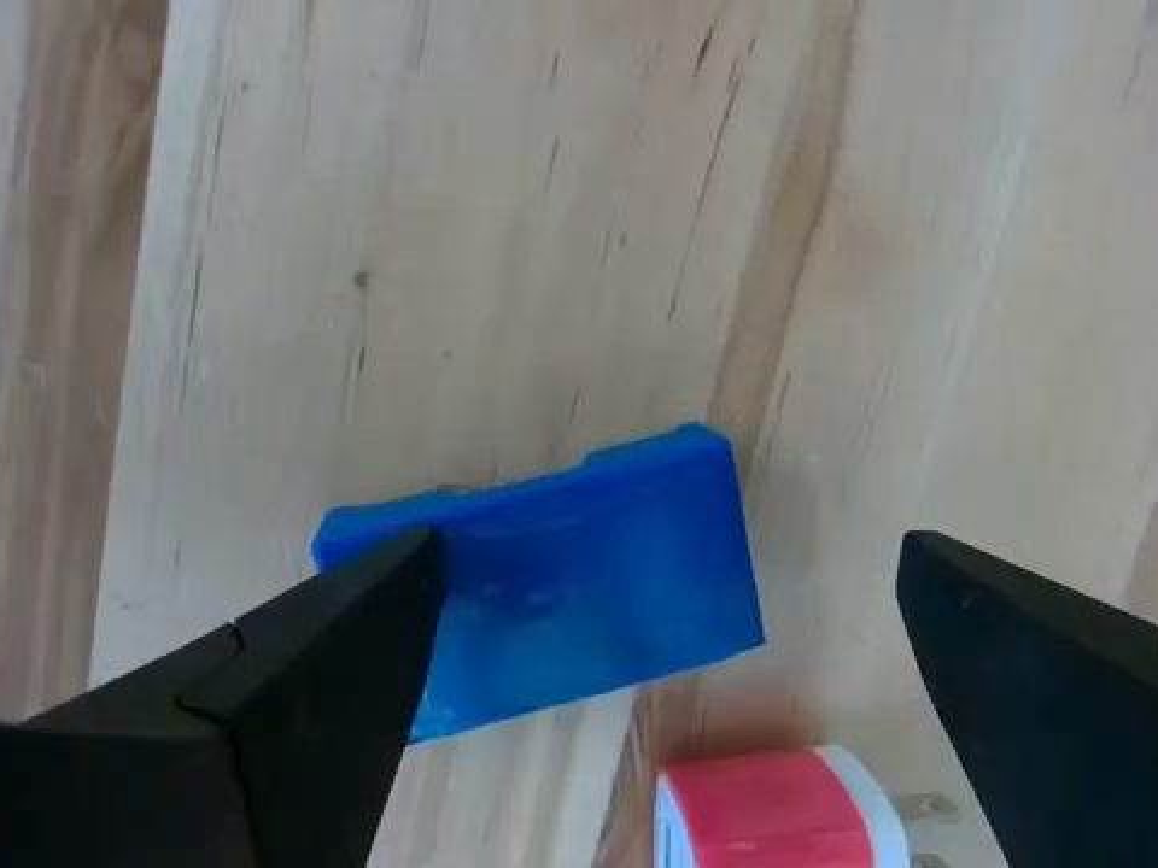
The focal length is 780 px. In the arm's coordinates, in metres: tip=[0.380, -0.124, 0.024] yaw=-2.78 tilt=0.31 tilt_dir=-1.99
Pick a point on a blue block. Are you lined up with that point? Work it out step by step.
Blue block: at (541, 579)
Where the gripper would land: (668, 576)
Gap right in the image ~ -0.017 m
Gap up in the image ~ 0.000 m
Image right, in the arm's axes = (cos(yaw), sin(yaw)) = (cos(-2.78), sin(-2.78)) = (-0.935, -0.354)
Image up, in the arm's axes = (-sin(yaw), cos(yaw)) = (0.354, -0.935)
Move = gap right * image right + gap up * image up = -0.017 * (-0.935, -0.354) + 0.000 * (0.354, -0.935) = (0.016, 0.006) m
New position = tip + move = (0.380, -0.124) + (0.016, 0.006) = (0.396, -0.118) m
Length of the move = sqrt(0.016**2 + 0.006**2) = 0.017 m
Lined up (within 0.02 m)? 0.017 < 0.02, so yes
